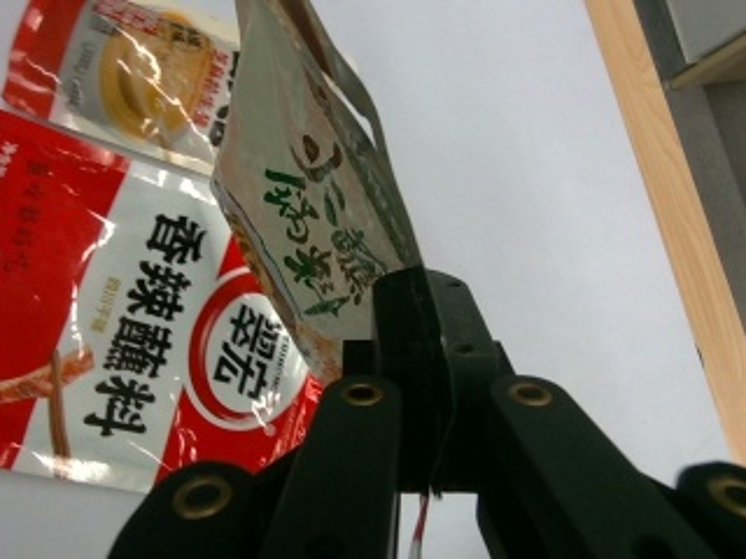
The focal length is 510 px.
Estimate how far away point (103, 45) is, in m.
0.250
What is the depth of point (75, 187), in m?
0.241
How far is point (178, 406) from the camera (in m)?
0.248
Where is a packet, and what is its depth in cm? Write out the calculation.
Position in the image: (89, 362)
Edge pixels: (63, 476), (170, 173)
Apparent size = √((170 - 63)² + (476 - 173)²) = 321 px
Physical size ≈ 15.3 cm
Distance = focal length · physical size / apparent size = 510 · 15.3 / 321 = 24.3 cm
